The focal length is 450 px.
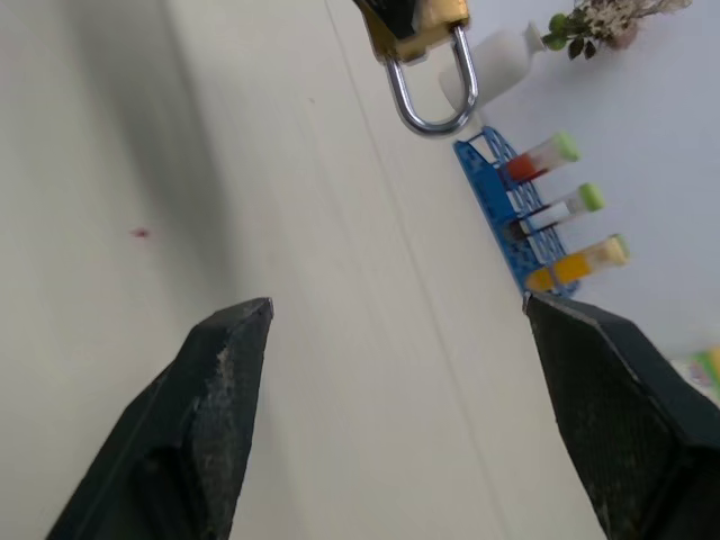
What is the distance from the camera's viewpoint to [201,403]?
6.3 cm

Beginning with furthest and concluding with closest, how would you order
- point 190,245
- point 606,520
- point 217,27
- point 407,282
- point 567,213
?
1. point 567,213
2. point 407,282
3. point 217,27
4. point 190,245
5. point 606,520

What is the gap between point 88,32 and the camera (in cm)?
20.4

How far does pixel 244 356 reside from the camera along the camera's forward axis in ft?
0.269

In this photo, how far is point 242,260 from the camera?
223mm

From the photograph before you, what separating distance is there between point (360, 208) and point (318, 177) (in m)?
0.044

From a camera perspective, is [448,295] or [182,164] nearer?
[182,164]

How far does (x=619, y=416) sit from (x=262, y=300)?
2.80 inches

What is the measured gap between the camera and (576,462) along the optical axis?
3.12 inches

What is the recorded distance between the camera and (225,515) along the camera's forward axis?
0.070 m

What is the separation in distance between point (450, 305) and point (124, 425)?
0.345 metres

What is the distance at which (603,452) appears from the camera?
7.1 centimetres

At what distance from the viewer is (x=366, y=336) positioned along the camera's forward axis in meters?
0.280

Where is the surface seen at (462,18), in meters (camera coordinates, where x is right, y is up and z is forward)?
(0.027, 0.063, 0.110)

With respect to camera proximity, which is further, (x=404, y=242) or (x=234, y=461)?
(x=404, y=242)

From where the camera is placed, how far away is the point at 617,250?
1.760 ft

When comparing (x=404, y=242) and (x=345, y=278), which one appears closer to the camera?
(x=345, y=278)

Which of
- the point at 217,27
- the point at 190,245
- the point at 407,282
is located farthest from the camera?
the point at 407,282

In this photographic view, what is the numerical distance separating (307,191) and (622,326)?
234 mm

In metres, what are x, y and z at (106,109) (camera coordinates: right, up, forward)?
(-0.110, 0.071, 0.195)

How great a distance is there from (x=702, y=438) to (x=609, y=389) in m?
0.014

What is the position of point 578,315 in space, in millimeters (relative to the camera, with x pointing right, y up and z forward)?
(41, -8, 80)

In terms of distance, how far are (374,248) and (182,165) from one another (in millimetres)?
153
